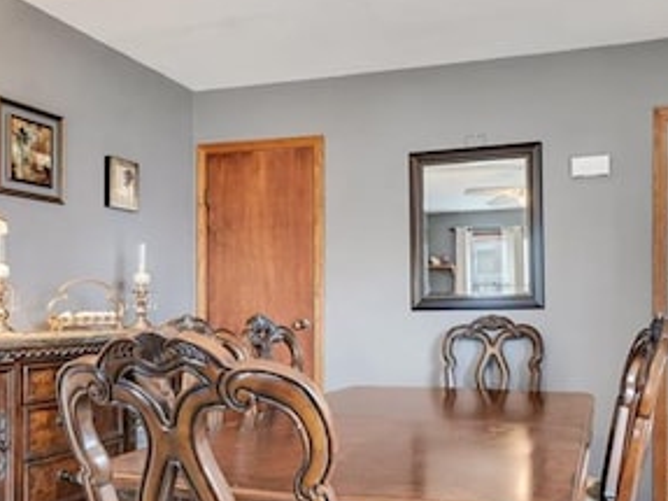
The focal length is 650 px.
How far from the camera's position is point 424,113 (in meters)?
3.51

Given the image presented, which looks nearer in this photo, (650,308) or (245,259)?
(650,308)

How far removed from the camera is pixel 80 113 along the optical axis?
127 inches

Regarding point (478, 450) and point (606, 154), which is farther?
point (606, 154)

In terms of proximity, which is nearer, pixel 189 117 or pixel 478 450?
pixel 478 450

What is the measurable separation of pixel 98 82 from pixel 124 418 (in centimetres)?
161

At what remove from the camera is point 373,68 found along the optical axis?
3581mm

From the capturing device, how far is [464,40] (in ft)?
10.4

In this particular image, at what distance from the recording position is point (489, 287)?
3.28 meters

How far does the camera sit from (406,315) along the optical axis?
3.46 m

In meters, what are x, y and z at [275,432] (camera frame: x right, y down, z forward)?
(-0.15, 0.49, 1.75)

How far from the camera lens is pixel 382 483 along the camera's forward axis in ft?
3.92

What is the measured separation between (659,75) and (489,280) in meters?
1.25

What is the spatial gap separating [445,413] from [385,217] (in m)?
1.65

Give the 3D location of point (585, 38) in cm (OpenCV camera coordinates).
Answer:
(120, -99, 308)

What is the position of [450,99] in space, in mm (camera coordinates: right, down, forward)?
(629, -778, 3461)

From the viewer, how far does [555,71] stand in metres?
3.25

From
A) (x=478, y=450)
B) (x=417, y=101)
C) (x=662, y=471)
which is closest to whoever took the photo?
(x=478, y=450)

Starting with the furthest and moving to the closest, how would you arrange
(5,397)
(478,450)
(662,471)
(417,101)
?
(417,101) > (662,471) > (5,397) > (478,450)

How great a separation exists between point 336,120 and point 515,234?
1180 millimetres

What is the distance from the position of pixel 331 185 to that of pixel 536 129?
1.13 meters

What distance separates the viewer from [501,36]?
3095 millimetres

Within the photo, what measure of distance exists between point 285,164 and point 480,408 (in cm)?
209
